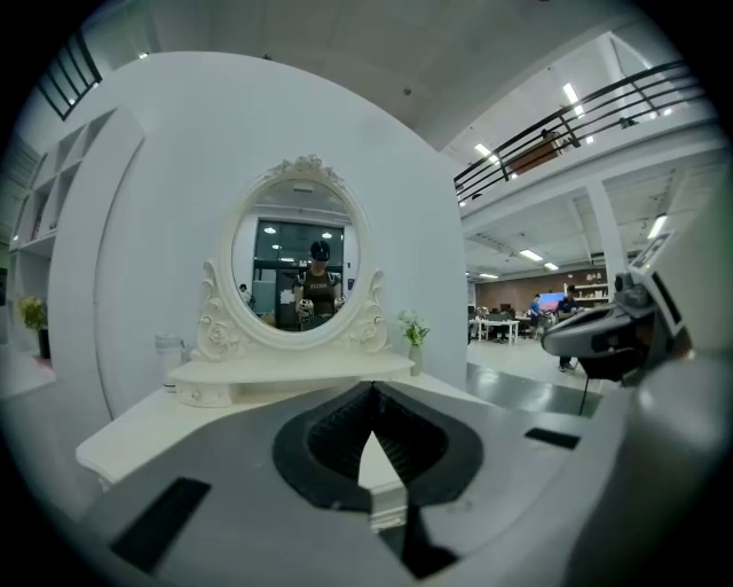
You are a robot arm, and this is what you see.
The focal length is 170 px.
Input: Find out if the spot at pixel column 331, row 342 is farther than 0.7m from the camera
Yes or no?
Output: No.
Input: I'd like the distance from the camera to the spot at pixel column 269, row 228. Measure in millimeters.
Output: Roughly 545mm.
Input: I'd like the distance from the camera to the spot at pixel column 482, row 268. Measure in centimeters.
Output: Roughly 421.3cm.
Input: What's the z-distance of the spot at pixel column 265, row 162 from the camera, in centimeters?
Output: Roughly 50.8cm.
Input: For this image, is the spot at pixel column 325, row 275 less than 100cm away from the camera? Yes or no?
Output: Yes.
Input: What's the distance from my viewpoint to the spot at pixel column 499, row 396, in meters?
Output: Roughly 1.713m.
